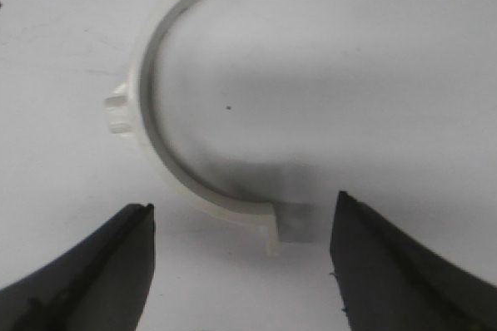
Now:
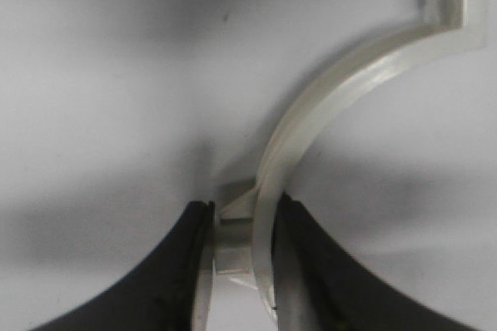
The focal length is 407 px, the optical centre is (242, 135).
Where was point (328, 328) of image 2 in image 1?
on the gripper
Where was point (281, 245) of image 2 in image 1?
on the gripper
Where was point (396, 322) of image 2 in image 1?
on the gripper
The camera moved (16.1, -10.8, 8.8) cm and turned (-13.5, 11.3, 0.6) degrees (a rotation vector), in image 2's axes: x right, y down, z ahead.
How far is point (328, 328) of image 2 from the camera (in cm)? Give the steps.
Same point in image 1: it moves with the camera, so can't triangulate
Estimated depth: about 6.5 cm
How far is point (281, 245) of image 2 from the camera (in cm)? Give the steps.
Same point in image 1: it moves with the camera, so can't triangulate
Estimated depth: about 10.8 cm
